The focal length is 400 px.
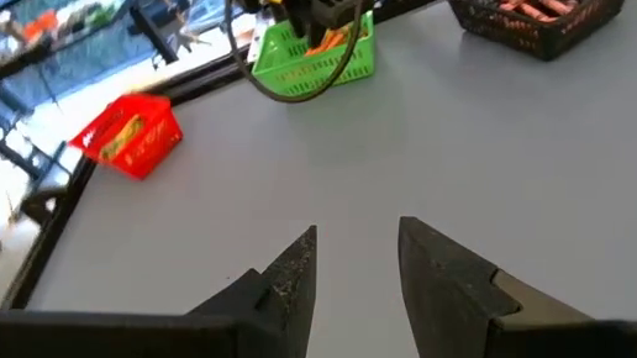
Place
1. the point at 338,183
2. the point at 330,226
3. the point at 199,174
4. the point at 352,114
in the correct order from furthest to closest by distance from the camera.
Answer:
the point at 199,174, the point at 352,114, the point at 338,183, the point at 330,226

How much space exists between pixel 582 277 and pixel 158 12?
2452 millimetres

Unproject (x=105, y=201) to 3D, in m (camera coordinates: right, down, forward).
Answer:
(-0.287, 0.031, 0.532)

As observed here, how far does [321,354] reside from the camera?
0.936 ft

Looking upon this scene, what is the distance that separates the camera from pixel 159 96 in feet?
2.138

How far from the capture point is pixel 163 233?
44.0 cm

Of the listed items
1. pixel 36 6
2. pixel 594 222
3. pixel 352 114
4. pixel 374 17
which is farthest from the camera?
pixel 36 6

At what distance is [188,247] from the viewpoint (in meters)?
0.411

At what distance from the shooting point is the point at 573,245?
269 millimetres

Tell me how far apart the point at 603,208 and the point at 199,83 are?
54.8cm

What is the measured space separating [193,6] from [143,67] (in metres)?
0.766

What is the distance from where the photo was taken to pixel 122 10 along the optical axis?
1.785 m

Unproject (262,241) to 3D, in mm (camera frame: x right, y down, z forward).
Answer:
(-53, 58, 377)

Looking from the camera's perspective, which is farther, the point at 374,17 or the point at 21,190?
the point at 21,190

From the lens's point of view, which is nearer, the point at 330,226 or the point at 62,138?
the point at 330,226

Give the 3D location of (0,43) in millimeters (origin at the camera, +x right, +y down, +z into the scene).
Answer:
(-1703, -724, 2069)

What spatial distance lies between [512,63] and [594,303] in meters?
0.254

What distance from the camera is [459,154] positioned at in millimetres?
354

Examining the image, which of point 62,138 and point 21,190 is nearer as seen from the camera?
point 21,190

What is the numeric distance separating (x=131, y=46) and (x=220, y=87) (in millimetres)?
3045

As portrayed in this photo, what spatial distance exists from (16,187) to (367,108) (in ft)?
10.391

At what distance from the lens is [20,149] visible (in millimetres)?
2707

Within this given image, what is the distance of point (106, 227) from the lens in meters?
0.490
